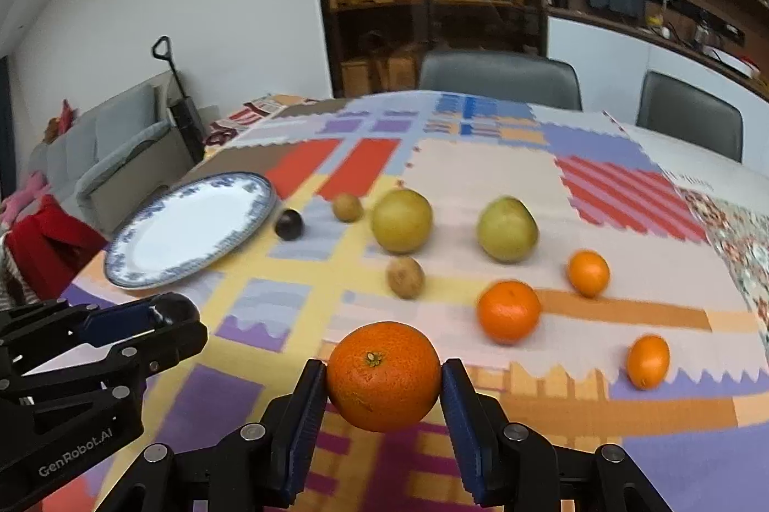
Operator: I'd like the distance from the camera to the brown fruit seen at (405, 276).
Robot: 227 mm
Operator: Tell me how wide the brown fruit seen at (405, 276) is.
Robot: 26 mm
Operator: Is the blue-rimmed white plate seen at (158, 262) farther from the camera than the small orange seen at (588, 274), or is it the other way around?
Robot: The blue-rimmed white plate
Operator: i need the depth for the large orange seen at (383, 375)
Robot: 103 mm
